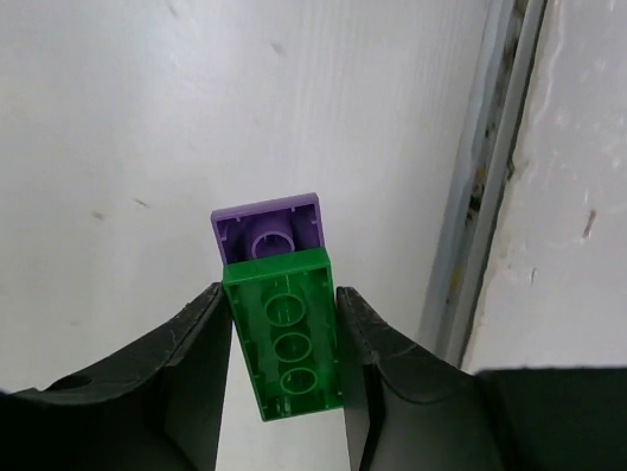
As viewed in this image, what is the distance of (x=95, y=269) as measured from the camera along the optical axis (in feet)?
0.92

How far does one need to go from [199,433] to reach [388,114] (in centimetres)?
22.0

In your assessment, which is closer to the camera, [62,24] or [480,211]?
[62,24]

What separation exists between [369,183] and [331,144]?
0.03 meters

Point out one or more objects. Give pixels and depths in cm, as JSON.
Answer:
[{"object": "green lego", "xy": [283, 335], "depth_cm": 13.9}, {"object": "rail", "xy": [487, 191], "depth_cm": 29.3}, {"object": "purple lego", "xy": [270, 226], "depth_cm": 13.8}]

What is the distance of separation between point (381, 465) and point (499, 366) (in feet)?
0.89

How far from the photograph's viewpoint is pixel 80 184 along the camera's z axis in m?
0.27

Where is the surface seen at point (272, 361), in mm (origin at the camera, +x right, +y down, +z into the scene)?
(-13, 40, 146)

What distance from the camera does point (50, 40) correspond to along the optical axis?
0.838 ft

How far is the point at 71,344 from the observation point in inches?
11.28

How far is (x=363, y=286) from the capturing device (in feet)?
0.96

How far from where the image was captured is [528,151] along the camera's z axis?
0.28m

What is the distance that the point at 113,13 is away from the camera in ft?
0.84

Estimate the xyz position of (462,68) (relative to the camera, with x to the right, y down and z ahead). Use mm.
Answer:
(87, -97, 273)

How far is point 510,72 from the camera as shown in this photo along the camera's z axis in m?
0.28

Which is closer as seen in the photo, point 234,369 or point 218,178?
point 218,178

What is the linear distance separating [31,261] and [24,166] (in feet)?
0.19

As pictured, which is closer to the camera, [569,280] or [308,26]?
[308,26]
